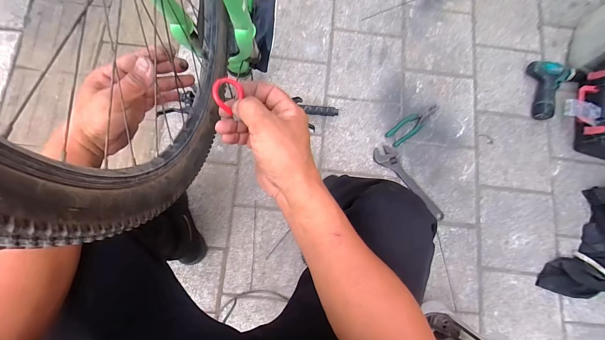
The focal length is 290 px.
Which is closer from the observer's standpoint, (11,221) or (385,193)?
(11,221)

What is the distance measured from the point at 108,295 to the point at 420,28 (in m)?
1.113

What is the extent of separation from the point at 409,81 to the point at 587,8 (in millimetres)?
704

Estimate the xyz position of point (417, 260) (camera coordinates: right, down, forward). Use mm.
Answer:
(149, 117, 381)

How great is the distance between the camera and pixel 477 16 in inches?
40.34

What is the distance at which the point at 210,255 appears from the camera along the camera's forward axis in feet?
2.801

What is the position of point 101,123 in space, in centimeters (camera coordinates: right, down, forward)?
(-23.4, -5.4, 33.8)

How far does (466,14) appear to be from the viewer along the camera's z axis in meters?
1.028

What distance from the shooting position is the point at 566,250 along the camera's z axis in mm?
903

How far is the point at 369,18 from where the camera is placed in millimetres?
1010

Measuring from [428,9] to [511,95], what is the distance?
40.3 centimetres

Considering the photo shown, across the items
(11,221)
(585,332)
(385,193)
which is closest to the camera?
(11,221)

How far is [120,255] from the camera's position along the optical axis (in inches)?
15.72

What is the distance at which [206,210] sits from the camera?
86.6 cm

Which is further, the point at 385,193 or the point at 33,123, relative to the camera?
the point at 33,123

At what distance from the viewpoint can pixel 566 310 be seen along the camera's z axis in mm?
873

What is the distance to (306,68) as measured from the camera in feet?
3.182

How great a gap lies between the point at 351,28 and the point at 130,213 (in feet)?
3.155

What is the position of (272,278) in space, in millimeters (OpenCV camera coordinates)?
(-88, 315, 847)

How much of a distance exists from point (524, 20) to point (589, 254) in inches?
30.64

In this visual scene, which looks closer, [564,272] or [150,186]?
[150,186]

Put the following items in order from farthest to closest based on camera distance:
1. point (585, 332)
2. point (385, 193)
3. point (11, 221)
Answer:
point (585, 332) → point (385, 193) → point (11, 221)

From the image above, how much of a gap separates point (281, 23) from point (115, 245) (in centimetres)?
85.9
